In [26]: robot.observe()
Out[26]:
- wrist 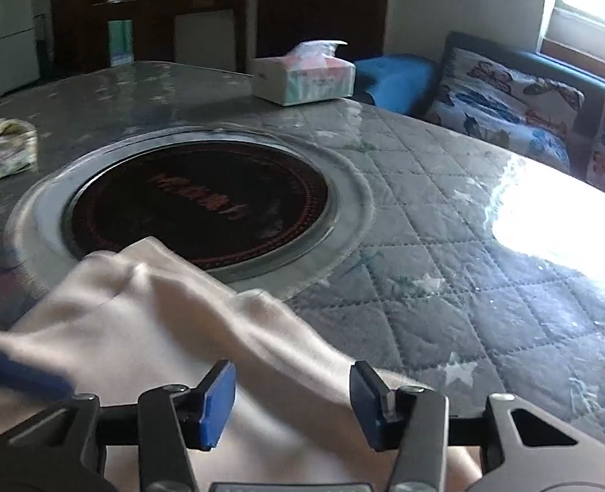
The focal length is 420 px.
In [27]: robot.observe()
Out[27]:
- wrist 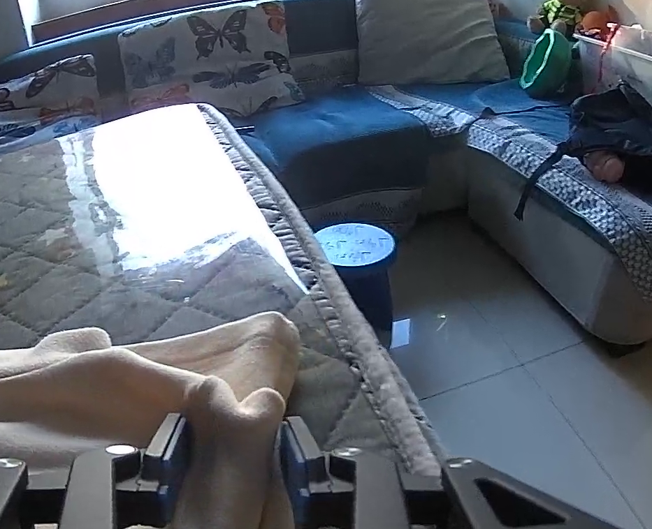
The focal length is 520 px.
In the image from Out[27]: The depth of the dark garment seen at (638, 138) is 1083 mm.
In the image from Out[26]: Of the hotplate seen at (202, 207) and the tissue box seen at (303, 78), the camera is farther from the tissue box.
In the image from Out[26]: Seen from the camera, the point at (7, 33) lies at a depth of 2930 mm.
